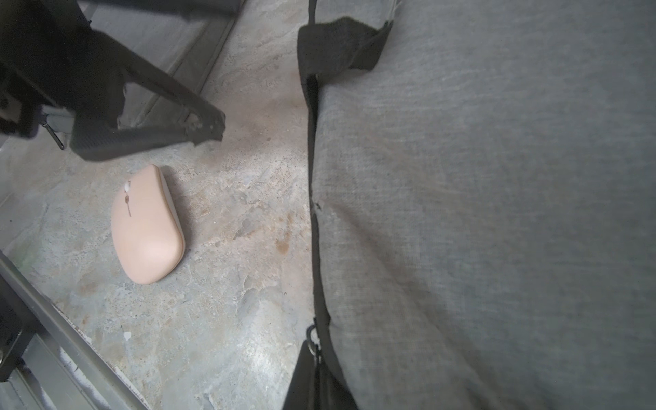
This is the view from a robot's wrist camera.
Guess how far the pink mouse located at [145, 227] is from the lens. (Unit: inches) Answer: ~7.4 in
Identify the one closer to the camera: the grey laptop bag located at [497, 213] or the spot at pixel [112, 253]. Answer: the grey laptop bag located at [497, 213]
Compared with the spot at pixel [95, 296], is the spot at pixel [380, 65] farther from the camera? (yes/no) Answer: no
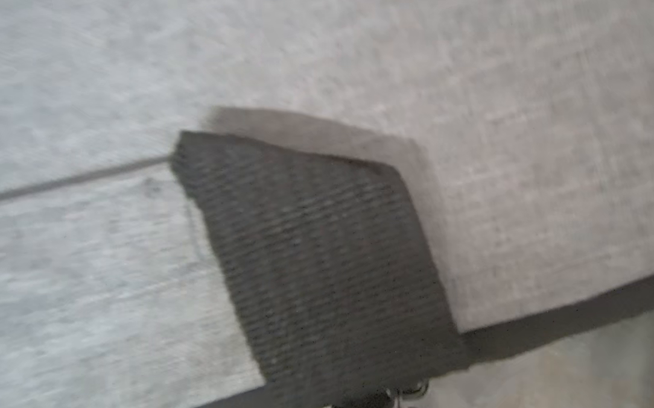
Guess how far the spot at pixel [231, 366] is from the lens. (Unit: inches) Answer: ~3.7 in
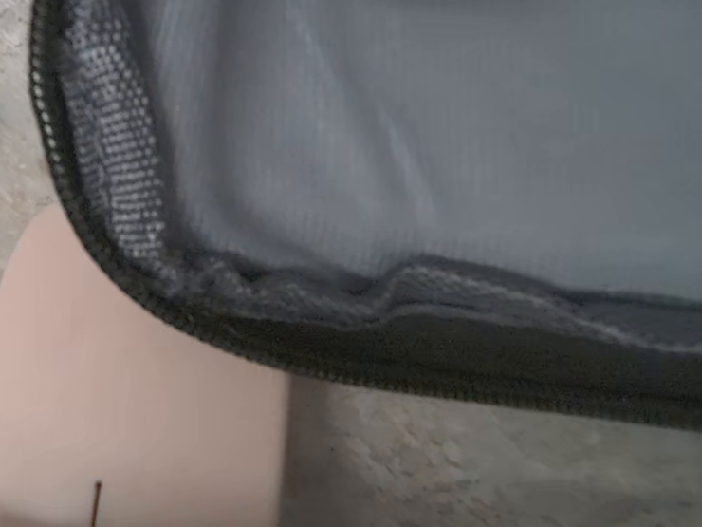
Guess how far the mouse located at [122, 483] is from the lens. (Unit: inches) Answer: ~3.9 in
